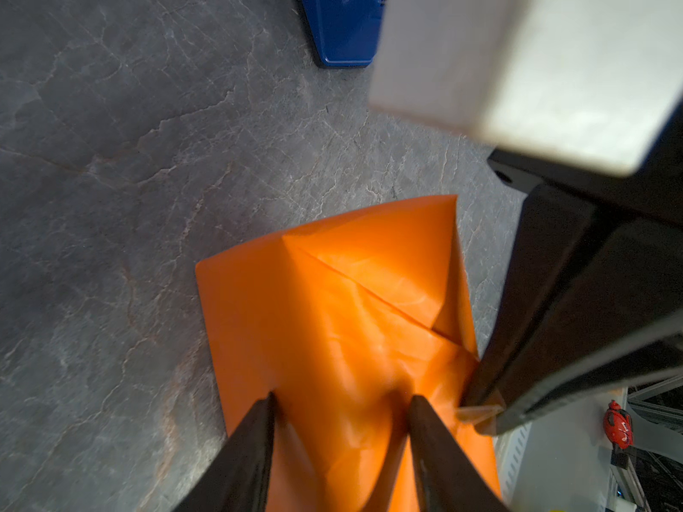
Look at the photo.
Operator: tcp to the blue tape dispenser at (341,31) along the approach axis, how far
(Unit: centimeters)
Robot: Roughly 20.8cm ahead of the tips.
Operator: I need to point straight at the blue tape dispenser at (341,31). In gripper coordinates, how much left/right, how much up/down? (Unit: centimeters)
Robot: It's 0.8cm to the right and 13.0cm up in the gripper's frame.
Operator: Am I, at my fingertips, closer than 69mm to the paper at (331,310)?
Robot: yes
